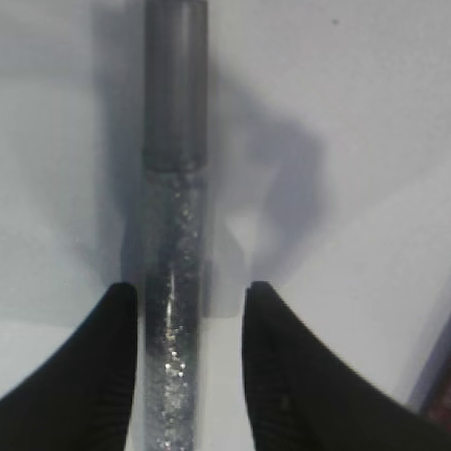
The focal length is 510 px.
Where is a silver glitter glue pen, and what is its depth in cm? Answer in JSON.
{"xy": [176, 21], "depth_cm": 9.6}
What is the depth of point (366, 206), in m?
0.123
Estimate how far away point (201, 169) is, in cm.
10.9
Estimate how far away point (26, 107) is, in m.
0.107
